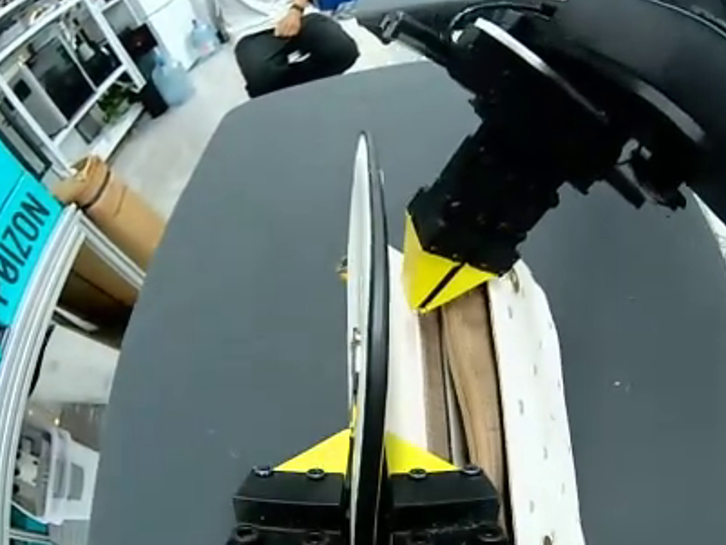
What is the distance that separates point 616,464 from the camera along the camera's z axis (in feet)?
0.70

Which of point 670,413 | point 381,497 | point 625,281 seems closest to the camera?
point 381,497

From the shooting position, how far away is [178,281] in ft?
1.45

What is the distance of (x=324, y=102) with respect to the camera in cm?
58.6

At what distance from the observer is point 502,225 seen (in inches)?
5.57

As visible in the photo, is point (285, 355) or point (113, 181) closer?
point (285, 355)

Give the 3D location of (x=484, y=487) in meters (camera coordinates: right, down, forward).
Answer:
(0.028, 0.049, 0.075)

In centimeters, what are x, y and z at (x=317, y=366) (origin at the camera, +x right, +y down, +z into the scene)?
(-4.0, 8.2, 32.8)

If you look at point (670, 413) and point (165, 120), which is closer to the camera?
point (670, 413)

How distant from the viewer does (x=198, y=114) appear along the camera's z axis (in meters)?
2.75

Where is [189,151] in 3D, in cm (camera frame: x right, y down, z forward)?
(-121.4, -86.7, 240.7)

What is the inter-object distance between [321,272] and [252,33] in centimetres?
135.2

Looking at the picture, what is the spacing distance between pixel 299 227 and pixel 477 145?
1.076 ft

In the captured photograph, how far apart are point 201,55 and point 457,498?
4.83 meters

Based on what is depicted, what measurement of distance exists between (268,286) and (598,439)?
0.34m

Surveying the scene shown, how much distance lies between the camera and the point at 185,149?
2450mm

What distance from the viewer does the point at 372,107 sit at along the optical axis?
53.9 cm

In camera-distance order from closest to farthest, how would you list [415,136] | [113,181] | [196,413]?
1. [196,413]
2. [415,136]
3. [113,181]

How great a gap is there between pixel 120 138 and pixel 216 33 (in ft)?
6.41

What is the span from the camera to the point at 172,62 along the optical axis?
9.440 feet

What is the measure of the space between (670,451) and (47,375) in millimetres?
1405

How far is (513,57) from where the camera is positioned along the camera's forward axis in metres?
0.09

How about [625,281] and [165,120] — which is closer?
[625,281]
